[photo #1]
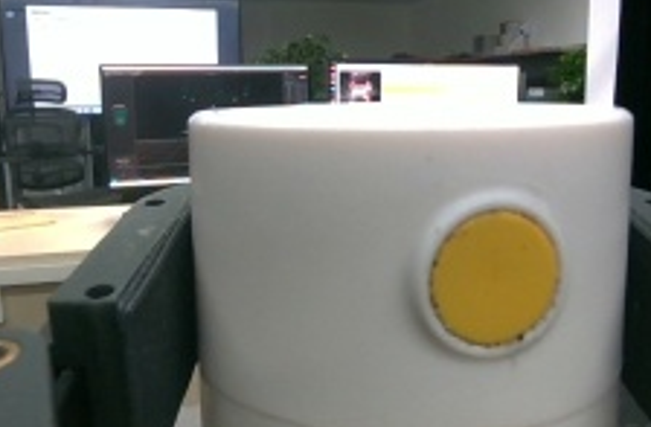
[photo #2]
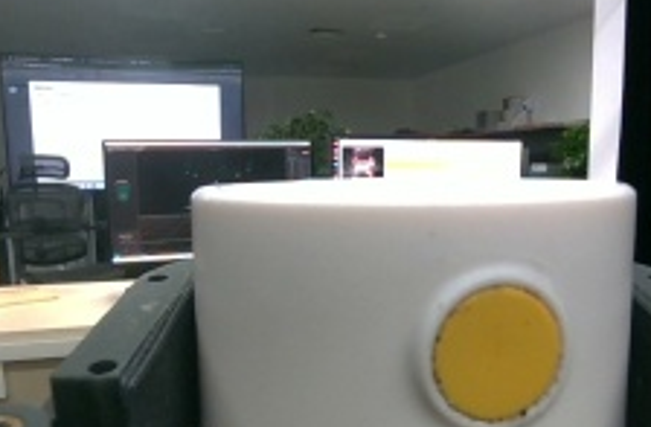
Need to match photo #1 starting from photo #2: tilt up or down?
down

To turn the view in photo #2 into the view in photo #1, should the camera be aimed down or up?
down

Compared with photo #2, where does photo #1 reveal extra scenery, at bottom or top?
bottom

